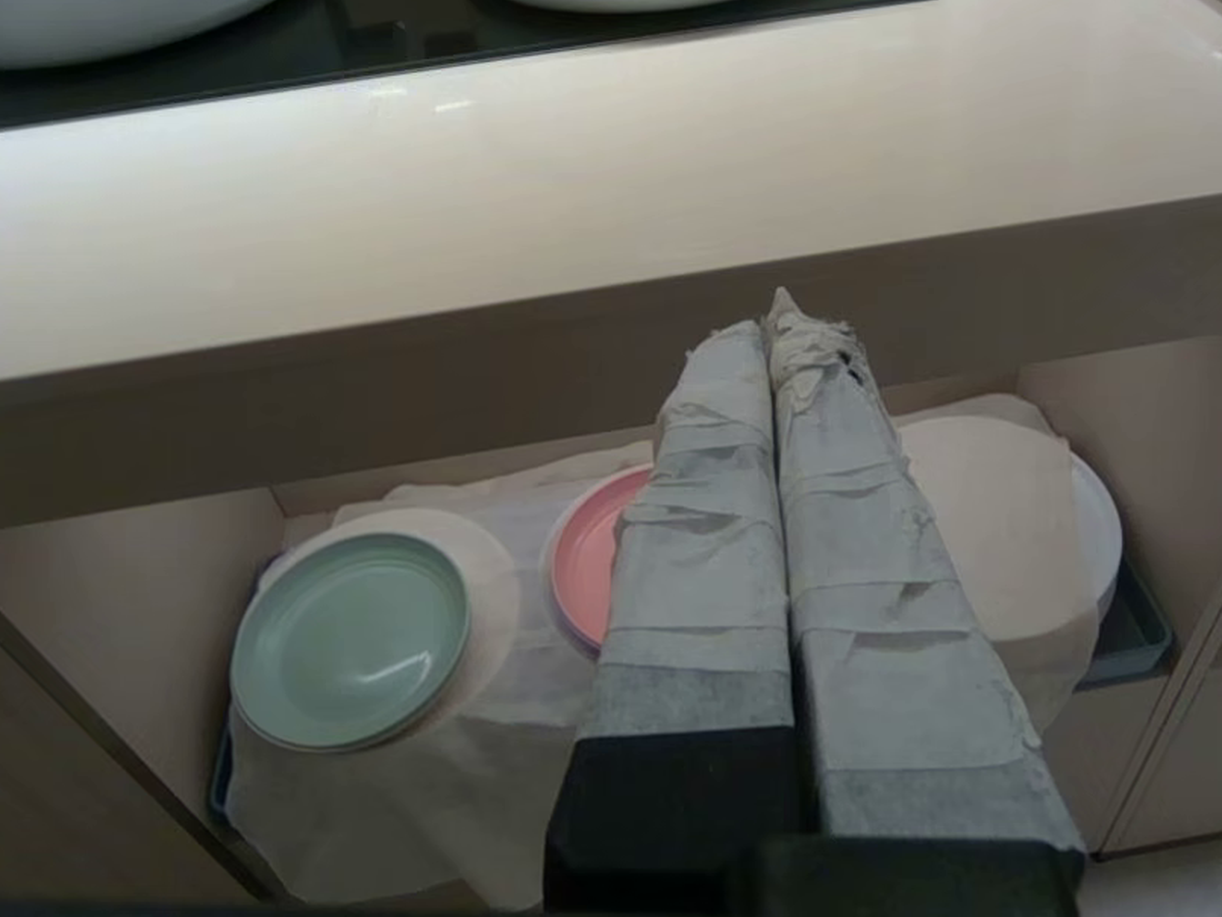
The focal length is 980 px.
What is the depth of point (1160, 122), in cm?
50.5
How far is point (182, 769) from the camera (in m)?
0.705
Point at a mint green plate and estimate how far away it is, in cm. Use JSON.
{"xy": [350, 643], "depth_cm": 78.2}
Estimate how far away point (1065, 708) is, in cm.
80.3
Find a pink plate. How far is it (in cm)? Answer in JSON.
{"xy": [579, 557], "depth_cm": 81.8}
